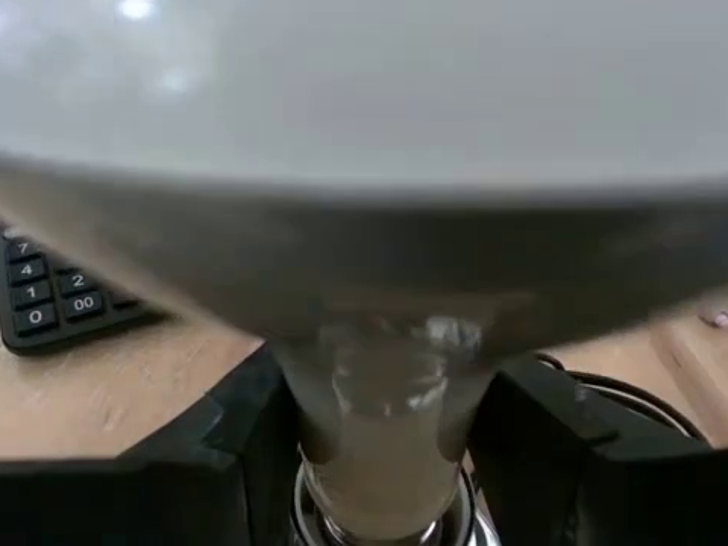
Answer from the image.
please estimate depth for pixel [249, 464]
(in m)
It's 0.062 metres away.
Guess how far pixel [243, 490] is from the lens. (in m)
Somewhere near 0.059 metres.
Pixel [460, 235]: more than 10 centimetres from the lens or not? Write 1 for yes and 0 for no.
0
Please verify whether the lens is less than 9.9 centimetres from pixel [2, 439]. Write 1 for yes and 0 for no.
0
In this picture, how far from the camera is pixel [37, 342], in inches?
Maybe 8.5 inches.
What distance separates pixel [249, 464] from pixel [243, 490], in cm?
Roughly 0.3 centimetres in a straight line.
